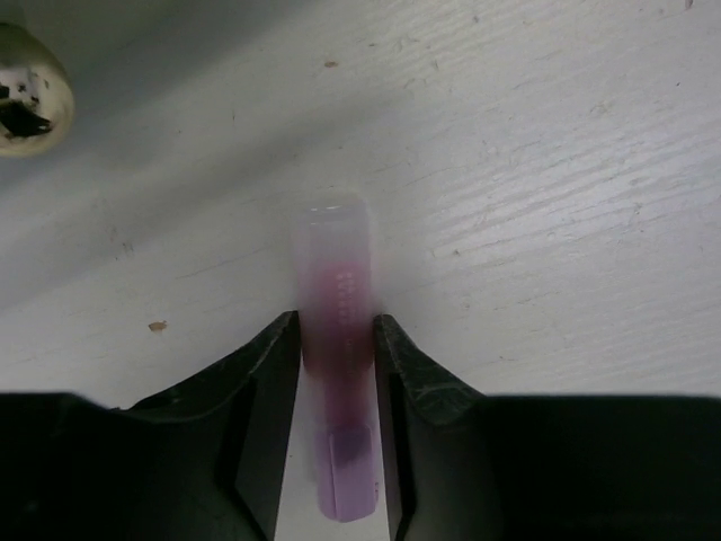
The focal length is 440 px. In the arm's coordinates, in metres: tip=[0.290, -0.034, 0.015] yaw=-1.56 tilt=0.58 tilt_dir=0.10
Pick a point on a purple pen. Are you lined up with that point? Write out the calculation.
Purple pen: at (331, 239)
Spot straight below the gripper: (336, 324)
Gap right in the picture ≈ -0.001 m
Gap up in the picture ≈ 0.029 m
Picture right, in the arm's axes = (cos(yaw), sin(yaw)) = (cos(-1.56), sin(-1.56)) = (0.011, -1.000)
Picture up, in the arm's axes = (-sin(yaw), cos(yaw)) = (1.000, 0.011)
Move = gap right × picture right + gap up × picture up = -0.001 × (0.011, -1.000) + 0.029 × (1.000, 0.011) = (0.029, 0.001) m
New position = tip + move = (0.290, -0.034) + (0.029, 0.001) = (0.319, -0.033) m
Length of the move = √(0.029² + 0.001²) = 0.029 m
Lined up (within 0.02 m)? 0.029 ≥ 0.02, so no
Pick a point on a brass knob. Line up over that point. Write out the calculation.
Brass knob: at (36, 95)
Spot straight below the gripper: (336, 324)
Gap right in the picture ≈ -0.048 m
Gap up in the picture ≈ 0.069 m
Picture right, in the arm's axes = (cos(yaw), sin(yaw)) = (cos(-1.56), sin(-1.56)) = (0.011, -1.000)
Picture up, in the arm's axes = (-sin(yaw), cos(yaw)) = (1.000, 0.011)
Move = gap right × picture right + gap up × picture up = -0.048 × (0.011, -1.000) + 0.069 × (1.000, 0.011) = (0.068, 0.049) m
New position = tip + move = (0.290, -0.034) + (0.068, 0.049) = (0.358, 0.015) m
Length of the move = √(0.068² + 0.049²) = 0.084 m
Lined up to begin with (within 0.02 m)? 0.084 ≥ 0.02, so no
